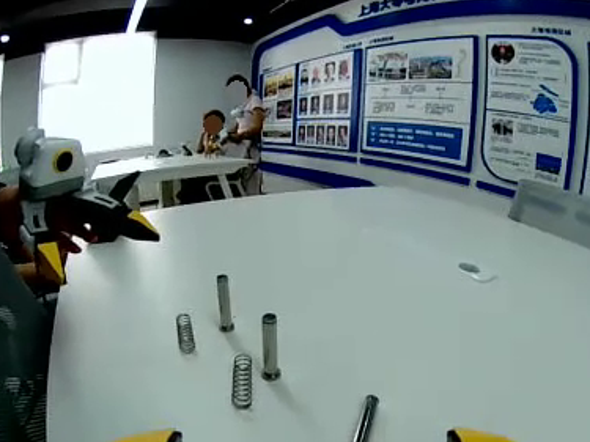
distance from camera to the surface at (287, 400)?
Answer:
22.7 cm
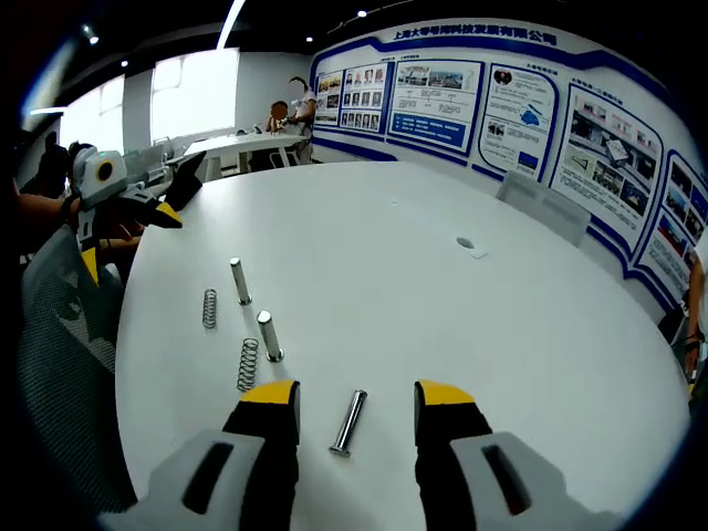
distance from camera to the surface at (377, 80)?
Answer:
234.3 cm
